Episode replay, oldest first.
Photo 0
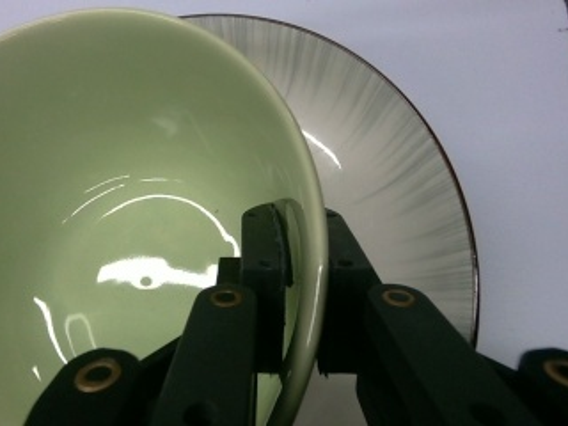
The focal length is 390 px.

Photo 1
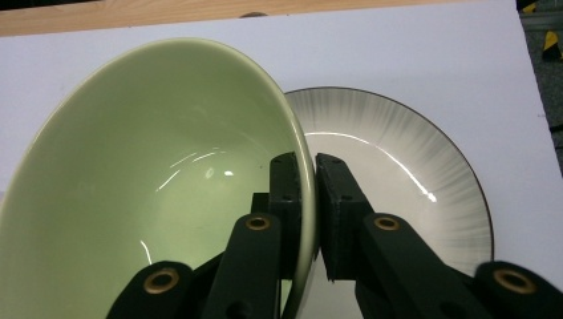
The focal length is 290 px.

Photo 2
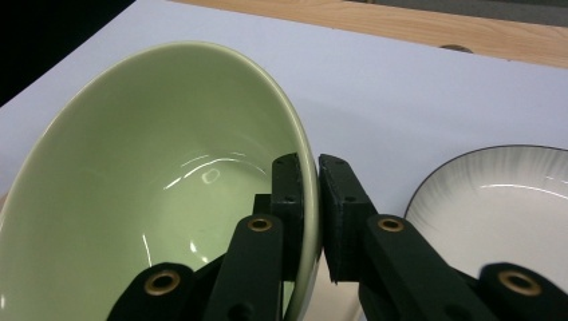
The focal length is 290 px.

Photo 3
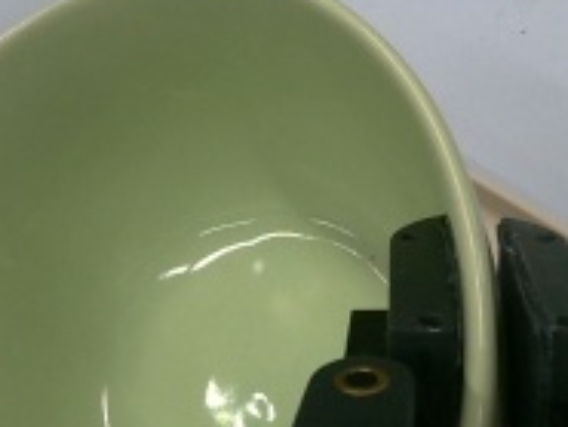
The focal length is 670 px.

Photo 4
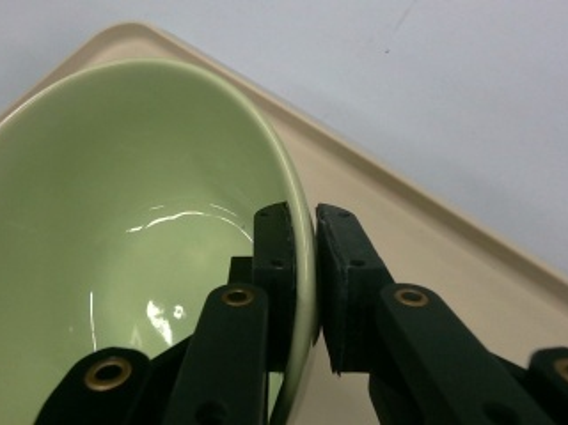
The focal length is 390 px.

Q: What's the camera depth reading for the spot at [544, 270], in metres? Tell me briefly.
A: Roughly 0.159m.
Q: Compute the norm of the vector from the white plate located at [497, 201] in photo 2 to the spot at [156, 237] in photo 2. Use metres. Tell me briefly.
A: About 0.232m, straight-line.
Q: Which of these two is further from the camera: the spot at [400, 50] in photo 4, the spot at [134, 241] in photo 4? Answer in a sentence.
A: The spot at [400, 50] in photo 4, it's more distant.
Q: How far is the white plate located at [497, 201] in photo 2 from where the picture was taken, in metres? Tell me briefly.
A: Roughly 0.213m from the viewpoint.
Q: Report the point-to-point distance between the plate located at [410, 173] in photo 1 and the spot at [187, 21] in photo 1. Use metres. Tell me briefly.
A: ~0.320m
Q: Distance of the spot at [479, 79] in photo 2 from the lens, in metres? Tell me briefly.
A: 0.287m or so.
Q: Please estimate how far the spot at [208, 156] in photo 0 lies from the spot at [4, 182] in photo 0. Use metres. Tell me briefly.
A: Roughly 0.055m.
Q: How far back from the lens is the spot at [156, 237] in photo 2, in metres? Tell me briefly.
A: Depth: 0.136m.
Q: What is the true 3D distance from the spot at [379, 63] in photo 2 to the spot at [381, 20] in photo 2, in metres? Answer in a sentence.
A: The distance is about 0.107m.
